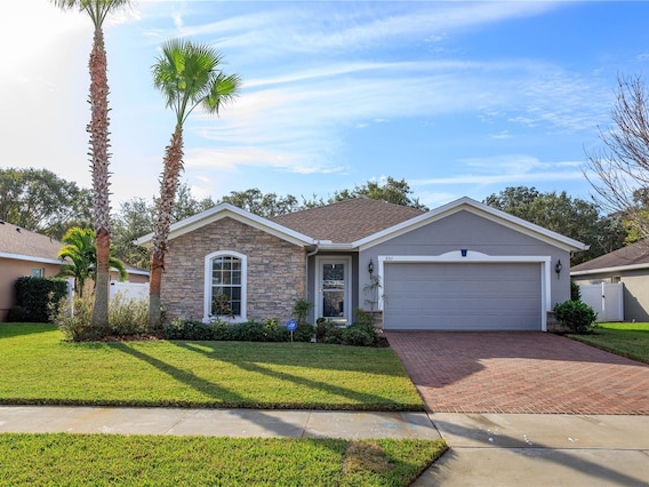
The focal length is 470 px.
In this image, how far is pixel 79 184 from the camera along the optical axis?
135 ft

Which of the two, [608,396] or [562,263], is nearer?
[608,396]

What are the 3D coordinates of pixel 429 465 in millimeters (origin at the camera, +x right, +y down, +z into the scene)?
(979, 2080, 4392)

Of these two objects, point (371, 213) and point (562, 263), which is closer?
point (562, 263)

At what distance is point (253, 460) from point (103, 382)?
401cm

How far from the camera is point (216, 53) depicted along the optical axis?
1286 cm

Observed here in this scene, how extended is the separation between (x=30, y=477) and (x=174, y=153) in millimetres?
10322

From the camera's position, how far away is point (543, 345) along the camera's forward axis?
11824 mm

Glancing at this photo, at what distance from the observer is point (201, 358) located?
9432mm

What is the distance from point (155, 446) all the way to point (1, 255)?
16218 mm

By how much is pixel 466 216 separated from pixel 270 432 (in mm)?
11284

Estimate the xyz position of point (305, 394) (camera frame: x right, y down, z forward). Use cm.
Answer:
(-26, 213, 664)

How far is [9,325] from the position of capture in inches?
633

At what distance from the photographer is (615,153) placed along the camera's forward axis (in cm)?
909

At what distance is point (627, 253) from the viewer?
21327mm

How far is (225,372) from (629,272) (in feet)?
63.7

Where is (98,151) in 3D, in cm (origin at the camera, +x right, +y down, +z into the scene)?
(-586, -239, 1236)

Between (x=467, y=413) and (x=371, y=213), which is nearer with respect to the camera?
(x=467, y=413)

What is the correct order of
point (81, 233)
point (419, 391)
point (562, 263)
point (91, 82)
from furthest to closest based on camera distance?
point (81, 233) > point (562, 263) > point (91, 82) > point (419, 391)

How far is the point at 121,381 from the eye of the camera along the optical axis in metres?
7.44

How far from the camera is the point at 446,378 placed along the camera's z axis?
316 inches

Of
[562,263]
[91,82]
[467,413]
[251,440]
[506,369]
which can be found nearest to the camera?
[251,440]

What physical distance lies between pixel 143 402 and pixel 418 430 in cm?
360
